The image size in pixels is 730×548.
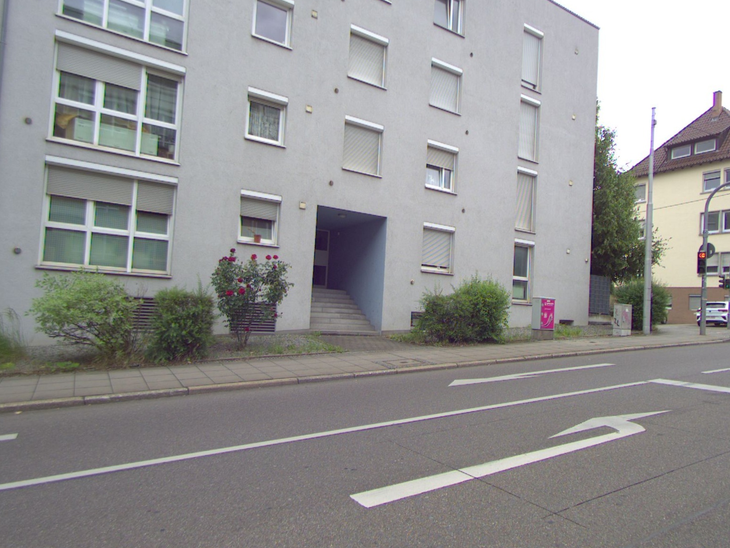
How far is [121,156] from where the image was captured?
1108cm

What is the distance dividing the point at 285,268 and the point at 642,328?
13691 mm

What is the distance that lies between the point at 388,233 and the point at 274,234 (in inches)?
151

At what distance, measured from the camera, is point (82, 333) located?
417 inches

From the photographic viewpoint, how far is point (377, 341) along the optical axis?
12374 mm

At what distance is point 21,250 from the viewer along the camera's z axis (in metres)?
10.0

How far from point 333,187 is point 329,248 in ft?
14.7

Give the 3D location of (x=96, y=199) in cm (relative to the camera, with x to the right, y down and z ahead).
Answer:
(-644, -171, 1113)

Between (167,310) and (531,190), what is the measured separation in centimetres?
1496

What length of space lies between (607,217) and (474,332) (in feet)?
37.8

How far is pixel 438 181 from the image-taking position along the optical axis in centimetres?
1652

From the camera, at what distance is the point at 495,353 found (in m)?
11.1

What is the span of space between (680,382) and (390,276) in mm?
8726

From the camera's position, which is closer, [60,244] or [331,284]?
[60,244]

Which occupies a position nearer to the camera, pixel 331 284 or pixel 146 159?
pixel 146 159

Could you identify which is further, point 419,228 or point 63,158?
point 419,228

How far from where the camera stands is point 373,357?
10.2m

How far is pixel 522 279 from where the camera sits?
18.9 meters

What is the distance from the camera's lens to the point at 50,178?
34.3 ft

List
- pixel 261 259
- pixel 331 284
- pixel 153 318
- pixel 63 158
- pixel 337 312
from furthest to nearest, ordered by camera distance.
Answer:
pixel 331 284 > pixel 337 312 > pixel 261 259 > pixel 63 158 > pixel 153 318

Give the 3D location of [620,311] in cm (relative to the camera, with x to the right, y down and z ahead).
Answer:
(917, 128, 1688)

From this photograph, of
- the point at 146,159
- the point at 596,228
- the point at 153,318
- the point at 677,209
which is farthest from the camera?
the point at 677,209

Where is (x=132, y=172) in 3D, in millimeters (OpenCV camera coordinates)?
(-5619, -2340, 11205)
